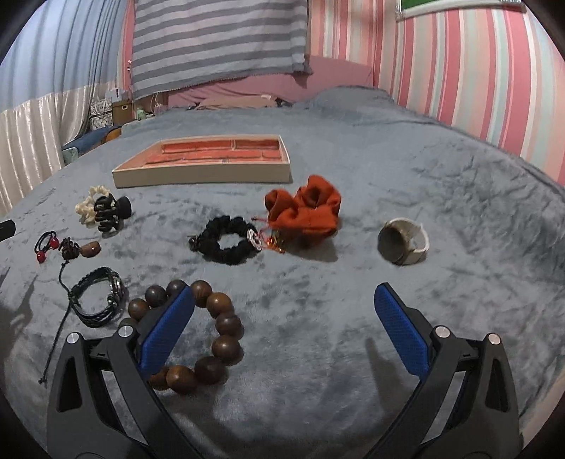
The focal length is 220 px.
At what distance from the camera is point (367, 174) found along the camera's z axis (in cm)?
39.6

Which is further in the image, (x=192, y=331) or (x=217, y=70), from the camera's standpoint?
(x=217, y=70)

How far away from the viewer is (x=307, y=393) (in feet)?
0.35

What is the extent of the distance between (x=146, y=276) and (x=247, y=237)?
0.11 metres

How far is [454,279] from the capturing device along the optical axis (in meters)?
0.18

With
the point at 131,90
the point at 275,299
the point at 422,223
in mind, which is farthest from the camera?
the point at 131,90

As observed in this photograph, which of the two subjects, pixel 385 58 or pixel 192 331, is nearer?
pixel 192 331

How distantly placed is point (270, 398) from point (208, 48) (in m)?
2.24

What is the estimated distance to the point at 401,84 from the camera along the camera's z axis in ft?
4.35

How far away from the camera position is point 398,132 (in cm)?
59.7

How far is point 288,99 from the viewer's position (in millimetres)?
1761

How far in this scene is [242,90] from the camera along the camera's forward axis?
1690mm

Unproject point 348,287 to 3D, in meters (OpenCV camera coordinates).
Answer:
(0.060, 0.057, 0.188)

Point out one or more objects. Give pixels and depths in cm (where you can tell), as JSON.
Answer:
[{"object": "wooden bead bracelet", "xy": [221, 330]}, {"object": "black scrunchie", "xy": [230, 242]}, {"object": "dark braided bracelet", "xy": [100, 300]}, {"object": "cream tray", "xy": [201, 174], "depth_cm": 32.9}, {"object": "grey bangle", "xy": [403, 240]}, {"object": "brown teardrop pendant", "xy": [90, 249]}]

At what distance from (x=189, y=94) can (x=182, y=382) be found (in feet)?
7.18

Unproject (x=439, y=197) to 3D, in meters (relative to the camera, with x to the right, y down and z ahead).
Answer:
(0.292, -0.051, 0.329)

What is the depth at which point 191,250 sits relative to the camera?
213 millimetres

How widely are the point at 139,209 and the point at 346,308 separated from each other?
287mm
